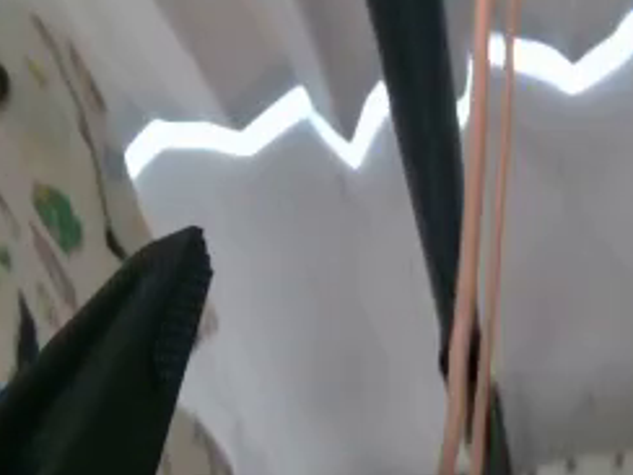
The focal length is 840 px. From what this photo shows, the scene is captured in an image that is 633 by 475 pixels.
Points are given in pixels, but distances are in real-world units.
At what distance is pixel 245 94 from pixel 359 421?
20.62 inches

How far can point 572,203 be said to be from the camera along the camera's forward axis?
1241 millimetres

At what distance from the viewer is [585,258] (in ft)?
3.97

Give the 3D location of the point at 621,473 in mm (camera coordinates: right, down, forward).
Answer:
(268, 208, 701)

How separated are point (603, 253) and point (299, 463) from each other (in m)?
0.54

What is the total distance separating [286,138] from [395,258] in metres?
0.27

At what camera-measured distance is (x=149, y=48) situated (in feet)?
3.92

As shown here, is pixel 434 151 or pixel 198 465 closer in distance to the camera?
pixel 434 151

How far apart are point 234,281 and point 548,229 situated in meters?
0.48

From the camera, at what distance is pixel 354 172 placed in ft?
4.41

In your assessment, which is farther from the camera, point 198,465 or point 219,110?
point 219,110

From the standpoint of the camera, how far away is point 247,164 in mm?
1381

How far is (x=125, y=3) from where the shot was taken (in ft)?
3.67

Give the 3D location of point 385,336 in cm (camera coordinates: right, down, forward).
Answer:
(10.5, 14.4, 123.9)

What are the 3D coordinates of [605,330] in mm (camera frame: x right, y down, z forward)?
(421, 134, 1170)

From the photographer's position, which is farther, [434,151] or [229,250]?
[229,250]

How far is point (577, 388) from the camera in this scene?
115.4 cm

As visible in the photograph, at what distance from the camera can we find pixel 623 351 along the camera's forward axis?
45.49 inches

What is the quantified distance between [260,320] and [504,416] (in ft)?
1.28

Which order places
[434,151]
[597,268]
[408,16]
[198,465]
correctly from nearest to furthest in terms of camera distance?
[408,16], [434,151], [198,465], [597,268]

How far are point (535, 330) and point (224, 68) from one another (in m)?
0.59

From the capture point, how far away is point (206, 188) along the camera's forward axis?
137.9cm

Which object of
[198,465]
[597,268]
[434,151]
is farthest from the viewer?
[597,268]
